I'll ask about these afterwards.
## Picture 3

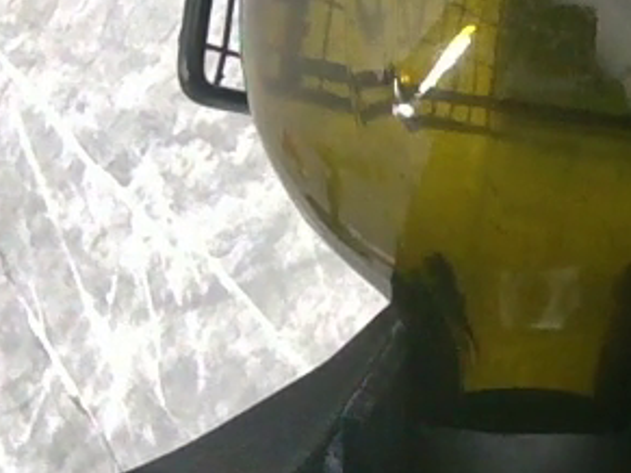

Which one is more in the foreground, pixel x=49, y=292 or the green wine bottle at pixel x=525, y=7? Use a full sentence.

Comparing pixel x=49, y=292 and the green wine bottle at pixel x=525, y=7, the smaller distance from the camera belongs to the green wine bottle at pixel x=525, y=7.

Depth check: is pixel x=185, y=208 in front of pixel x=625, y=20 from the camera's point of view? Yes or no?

No.

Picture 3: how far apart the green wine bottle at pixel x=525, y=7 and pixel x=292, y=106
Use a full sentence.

The segment joining the green wine bottle at pixel x=525, y=7 and pixel x=292, y=106 has a length of 3.2 cm.

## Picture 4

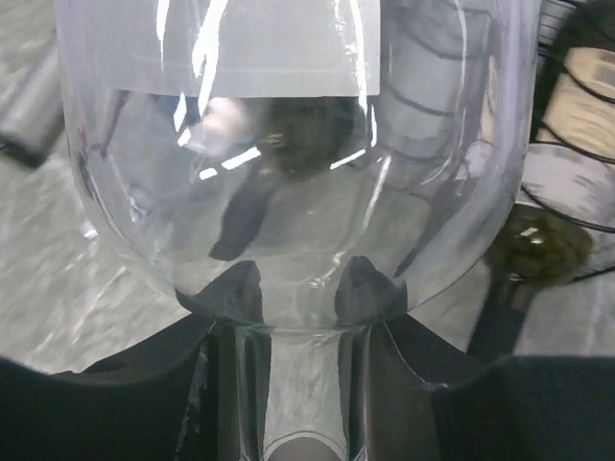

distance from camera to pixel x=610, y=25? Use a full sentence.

The distance between the lens and pixel x=610, y=25 is 30.5 cm.

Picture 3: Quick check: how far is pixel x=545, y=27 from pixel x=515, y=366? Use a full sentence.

The straight-line distance between pixel x=545, y=27 and pixel x=515, y=366 is 4.2 cm.

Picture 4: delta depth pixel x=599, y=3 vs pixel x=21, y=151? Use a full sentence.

Depth-wise, pixel x=599, y=3 exceeds pixel x=21, y=151 by 9.3 cm.

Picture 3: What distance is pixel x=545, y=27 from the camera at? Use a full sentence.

In camera coordinates, pixel x=545, y=27 has a depth of 9.7 cm.

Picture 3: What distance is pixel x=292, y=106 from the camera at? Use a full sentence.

The camera sees pixel x=292, y=106 at a depth of 11.6 cm.

